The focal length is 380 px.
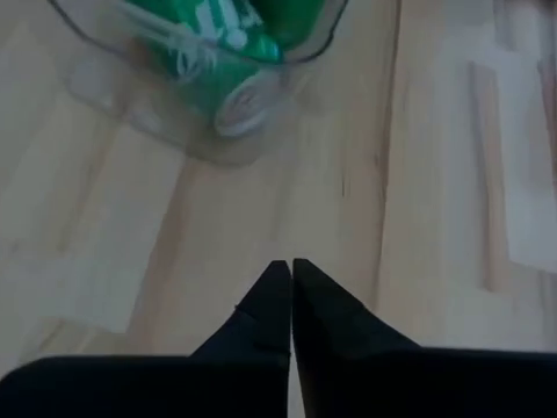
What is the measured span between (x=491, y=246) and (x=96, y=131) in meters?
0.277

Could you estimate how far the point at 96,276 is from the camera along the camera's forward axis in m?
0.200

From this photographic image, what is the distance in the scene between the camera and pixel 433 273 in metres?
0.255

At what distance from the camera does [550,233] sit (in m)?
0.292

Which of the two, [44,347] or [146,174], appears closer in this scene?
[44,347]

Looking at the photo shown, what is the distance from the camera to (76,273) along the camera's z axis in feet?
0.650

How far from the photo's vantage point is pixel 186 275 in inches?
8.40

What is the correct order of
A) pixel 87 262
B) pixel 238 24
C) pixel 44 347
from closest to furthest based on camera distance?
pixel 44 347 < pixel 87 262 < pixel 238 24

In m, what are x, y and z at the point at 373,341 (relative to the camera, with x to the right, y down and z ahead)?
(0.015, 0.022, 0.062)

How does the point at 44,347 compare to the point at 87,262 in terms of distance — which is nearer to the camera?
the point at 44,347

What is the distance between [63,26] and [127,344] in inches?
8.87

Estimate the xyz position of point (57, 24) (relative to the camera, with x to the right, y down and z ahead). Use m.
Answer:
(-0.159, -0.132, 0.255)

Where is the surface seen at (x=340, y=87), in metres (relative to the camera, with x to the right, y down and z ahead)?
(0.047, -0.093, 0.296)

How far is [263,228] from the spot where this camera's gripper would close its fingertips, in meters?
0.128

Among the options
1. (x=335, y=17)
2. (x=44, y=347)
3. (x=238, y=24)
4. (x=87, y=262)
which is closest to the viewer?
(x=44, y=347)

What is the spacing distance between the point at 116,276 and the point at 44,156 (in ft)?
0.292

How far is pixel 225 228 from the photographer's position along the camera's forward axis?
23.0cm

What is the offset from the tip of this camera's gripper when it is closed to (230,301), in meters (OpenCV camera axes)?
(-0.028, 0.034, 0.105)

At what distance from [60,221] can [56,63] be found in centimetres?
11.6

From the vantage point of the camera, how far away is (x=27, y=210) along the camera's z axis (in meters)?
0.204

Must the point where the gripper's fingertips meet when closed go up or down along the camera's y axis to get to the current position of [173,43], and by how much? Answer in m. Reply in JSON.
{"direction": "up", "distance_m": 0.116}

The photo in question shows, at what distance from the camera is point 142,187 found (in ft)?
0.743

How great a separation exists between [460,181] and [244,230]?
6.59 inches

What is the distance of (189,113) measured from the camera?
0.835ft

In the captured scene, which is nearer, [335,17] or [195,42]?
[195,42]

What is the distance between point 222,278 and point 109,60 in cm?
17.2

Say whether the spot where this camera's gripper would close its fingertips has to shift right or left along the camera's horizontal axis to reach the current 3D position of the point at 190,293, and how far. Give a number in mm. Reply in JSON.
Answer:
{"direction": "left", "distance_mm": 50}
